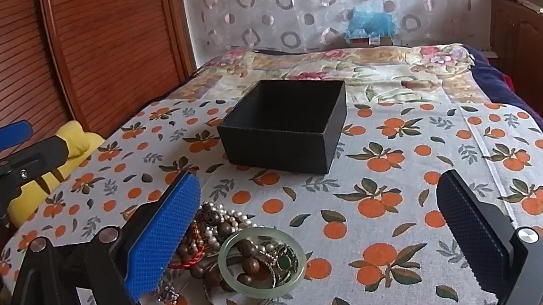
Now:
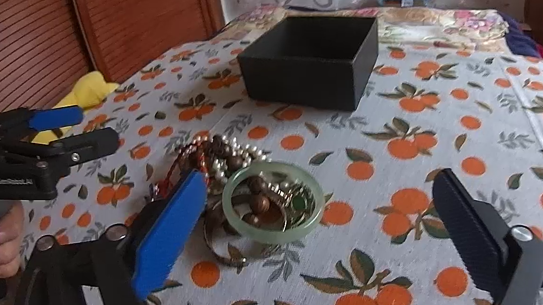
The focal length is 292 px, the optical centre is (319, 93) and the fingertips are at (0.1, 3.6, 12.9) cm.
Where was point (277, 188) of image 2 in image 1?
[264, 250]
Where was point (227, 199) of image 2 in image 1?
[222, 263]
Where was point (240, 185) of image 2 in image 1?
[231, 249]
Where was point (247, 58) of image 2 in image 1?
[226, 128]
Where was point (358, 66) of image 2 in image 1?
[328, 134]
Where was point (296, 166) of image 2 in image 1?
[278, 229]
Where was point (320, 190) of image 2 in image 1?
[301, 249]
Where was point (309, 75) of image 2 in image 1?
[285, 144]
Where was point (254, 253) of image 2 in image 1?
out of view
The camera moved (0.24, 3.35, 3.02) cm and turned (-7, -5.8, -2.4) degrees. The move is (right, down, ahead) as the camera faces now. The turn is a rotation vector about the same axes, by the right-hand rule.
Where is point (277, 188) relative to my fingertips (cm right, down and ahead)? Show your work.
Match in image 1: (264, 250)
Lens distortion: too large to triangulate
Depth ≈ 20.9 cm
Right of the camera ≈ -3.2 cm
Down from the camera ≈ 7.1 cm
Offset = (right, down, depth) − fingertips = (-3.2, 7.1, 20.9) − (0.1, 3.6, 12.9) = (-3.3, 3.5, 8.0) cm
Between the fingers? no
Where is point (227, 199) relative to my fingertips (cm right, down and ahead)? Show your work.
Match in image 1: (222, 263)
Lens distortion: too large to triangulate
Depth ≈ 18.2 cm
Right of the camera ≈ -6.3 cm
Down from the camera ≈ 7.2 cm
Offset = (right, down, depth) − fingertips = (-6.3, 7.2, 18.2) − (0.1, 3.6, 12.9) = (-6.4, 3.6, 5.3) cm
Between the fingers? no
